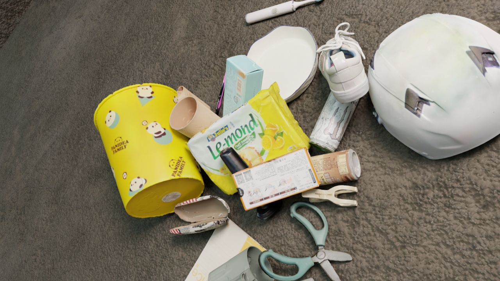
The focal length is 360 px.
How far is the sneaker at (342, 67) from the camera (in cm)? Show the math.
Opposite edges: (335, 27), (366, 93)
Actual size across the view: about 13.8 cm
Apparent size = sqrt((366 - 335)^2 + (93 - 27)^2) = 73 px
Depth = focal length * actual size / apparent size = 360 * 13.8 / 73 = 68.1 cm
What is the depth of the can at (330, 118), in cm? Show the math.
Opposite edges: (353, 101), (329, 152)
Actual size across the view: about 11.1 cm
Apparent size = sqrt((353 - 329)^2 + (152 - 101)^2) = 56 px
Depth = focal length * actual size / apparent size = 360 * 11.1 / 56 = 71.4 cm
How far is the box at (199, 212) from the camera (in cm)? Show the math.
Opposite edges: (169, 230), (228, 216)
Actual size across the view: about 13.5 cm
Apparent size = sqrt((228 - 169)^2 + (230 - 216)^2) = 61 px
Depth = focal length * actual size / apparent size = 360 * 13.5 / 61 = 79.7 cm
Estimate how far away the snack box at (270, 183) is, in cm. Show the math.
Opposite edges: (239, 193), (313, 166)
Actual size across the view: about 14.8 cm
Apparent size = sqrt((313 - 239)^2 + (193 - 166)^2) = 79 px
Depth = focal length * actual size / apparent size = 360 * 14.8 / 79 = 67.4 cm
